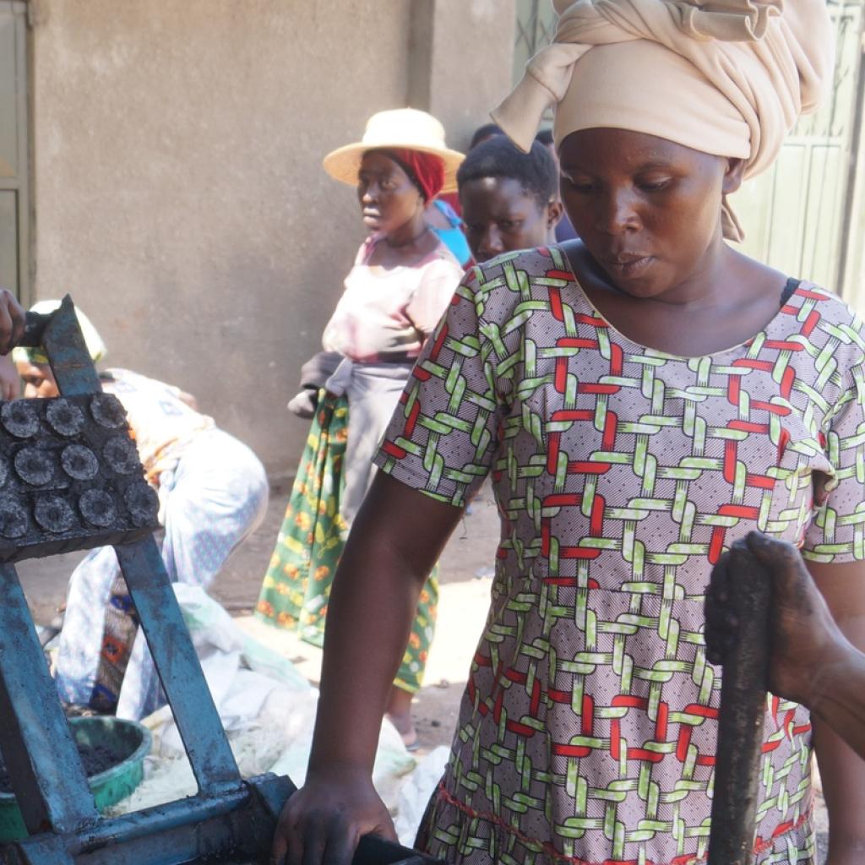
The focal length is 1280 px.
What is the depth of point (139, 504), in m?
1.918
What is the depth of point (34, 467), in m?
1.829
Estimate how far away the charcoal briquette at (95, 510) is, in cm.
187.3
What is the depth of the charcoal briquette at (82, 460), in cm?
188.1
